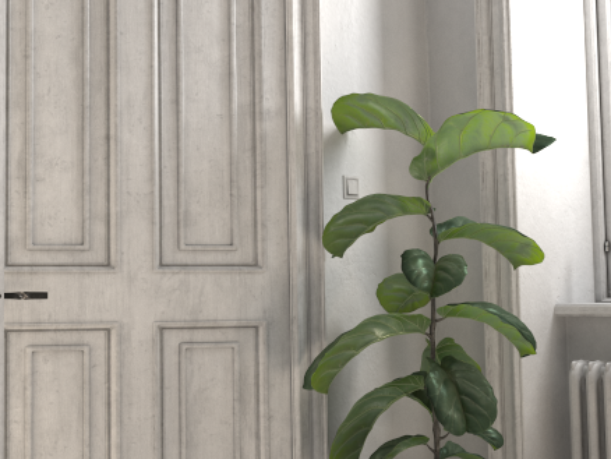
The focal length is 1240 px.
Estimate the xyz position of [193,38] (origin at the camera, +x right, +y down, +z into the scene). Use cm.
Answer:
(-36, -62, 399)

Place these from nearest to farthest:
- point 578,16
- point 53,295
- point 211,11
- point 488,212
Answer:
point 53,295 → point 211,11 → point 488,212 → point 578,16

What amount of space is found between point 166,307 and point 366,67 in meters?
1.14

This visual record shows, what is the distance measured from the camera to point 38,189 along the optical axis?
3775 millimetres

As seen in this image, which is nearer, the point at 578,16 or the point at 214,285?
the point at 214,285

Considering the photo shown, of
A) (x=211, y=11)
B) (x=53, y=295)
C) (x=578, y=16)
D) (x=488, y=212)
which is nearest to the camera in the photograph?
(x=53, y=295)

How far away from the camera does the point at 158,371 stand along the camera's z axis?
3879mm

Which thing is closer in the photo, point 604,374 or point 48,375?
point 48,375

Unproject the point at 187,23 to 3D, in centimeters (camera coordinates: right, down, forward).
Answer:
(-38, -67, 399)

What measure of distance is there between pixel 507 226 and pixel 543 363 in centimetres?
65

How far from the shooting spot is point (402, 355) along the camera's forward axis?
442 cm

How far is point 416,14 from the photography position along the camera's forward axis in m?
4.57

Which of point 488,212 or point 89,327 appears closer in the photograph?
point 89,327

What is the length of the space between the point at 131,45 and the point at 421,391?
1437 millimetres

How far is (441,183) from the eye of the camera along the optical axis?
4.54m

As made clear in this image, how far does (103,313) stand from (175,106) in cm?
70

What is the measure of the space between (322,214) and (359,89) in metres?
0.51

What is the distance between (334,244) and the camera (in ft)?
13.2

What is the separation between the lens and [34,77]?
12.4ft

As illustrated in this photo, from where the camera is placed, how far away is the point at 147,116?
3.90 m

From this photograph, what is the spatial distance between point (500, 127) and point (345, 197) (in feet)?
2.16

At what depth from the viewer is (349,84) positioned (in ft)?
14.1

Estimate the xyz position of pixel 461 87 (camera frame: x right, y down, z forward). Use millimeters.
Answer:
(553, -511, 4492)
